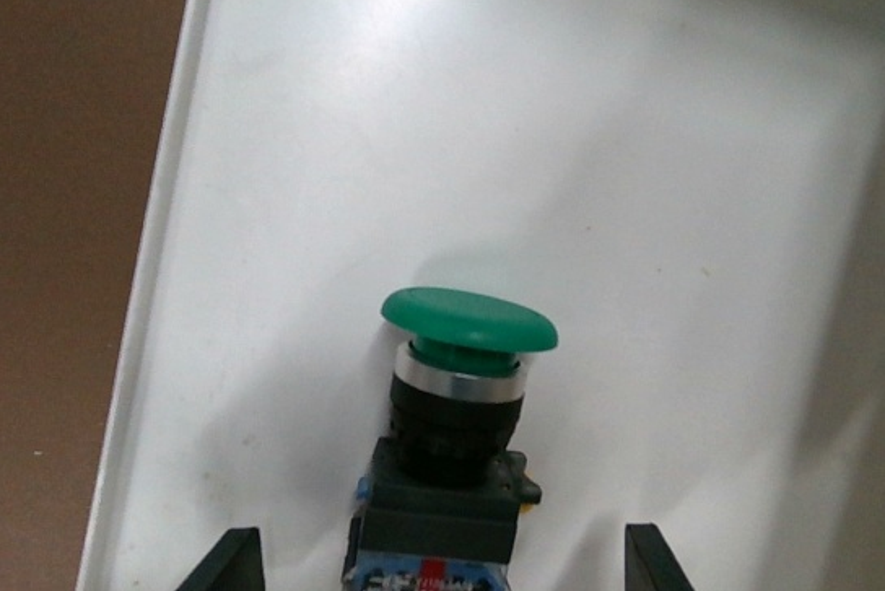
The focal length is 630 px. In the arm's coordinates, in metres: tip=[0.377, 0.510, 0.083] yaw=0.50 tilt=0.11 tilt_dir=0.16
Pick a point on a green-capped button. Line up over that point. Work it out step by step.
Green-capped button: at (472, 332)
Where the gripper would land: (443, 539)
Gap right in the image ≈ 0.006 m
Gap up in the image ≈ 0.061 m
Image right, in the arm's axes = (cos(yaw), sin(yaw)) = (cos(0.50), sin(0.50)) = (0.878, 0.479)
Image up, in the arm's axes = (-sin(yaw), cos(yaw)) = (-0.479, 0.878)
Move = gap right · image right + gap up · image up = 0.006 · (0.878, 0.479) + 0.061 · (-0.479, 0.878) = (-0.024, 0.056) m
New position = tip + move = (0.377, 0.510) + (-0.024, 0.056) = (0.353, 0.566) m
Distance to move = √((-0.024)² + 0.056²) = 0.061 m
Lined up before moving (within 0.02 m)? 0.061 ≥ 0.02, so no
